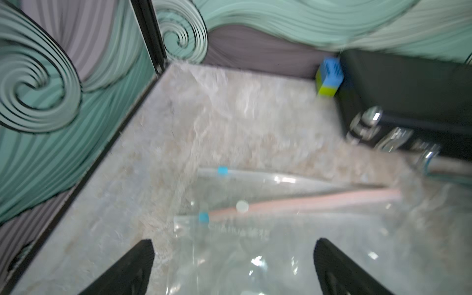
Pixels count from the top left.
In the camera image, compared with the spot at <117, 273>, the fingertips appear higher.
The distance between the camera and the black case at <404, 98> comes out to 0.257 meters.
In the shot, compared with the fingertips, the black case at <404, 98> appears higher.
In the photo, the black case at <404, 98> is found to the right of the gripper.
